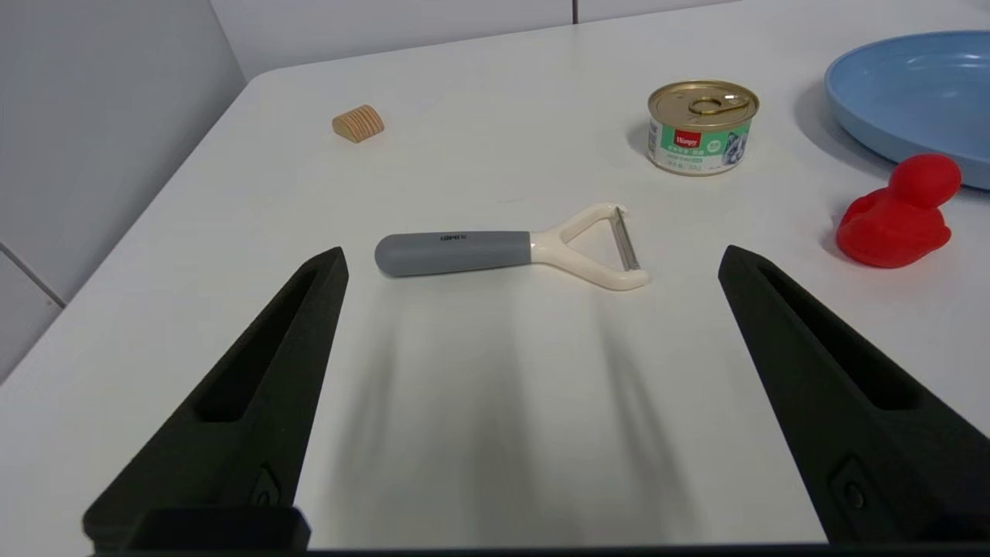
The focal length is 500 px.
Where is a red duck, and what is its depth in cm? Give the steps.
Position in the image: (892, 227)
Endpoints: (883, 188), (934, 249)
Size in pixels = sqrt((934 - 883)^2 + (249 - 188)^2) = 80 px
Actual size ≈ 3.6 cm
Distance from the camera = focal length * actual size / size in pixels = 500 * 3.6 / 80 = 22.5 cm
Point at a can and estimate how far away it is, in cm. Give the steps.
Position in the image: (702, 111)
Endpoints: (649, 126), (748, 129)
Size in pixels = sqrt((748 - 649)^2 + (129 - 126)^2) = 99 px
Actual size ≈ 5.7 cm
Distance from the camera = focal length * actual size / size in pixels = 500 * 5.7 / 99 = 28.8 cm
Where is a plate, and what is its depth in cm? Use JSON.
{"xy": [909, 83], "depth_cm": 35.5}
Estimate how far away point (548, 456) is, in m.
0.193
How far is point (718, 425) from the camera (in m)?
0.192
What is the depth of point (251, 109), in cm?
50.2
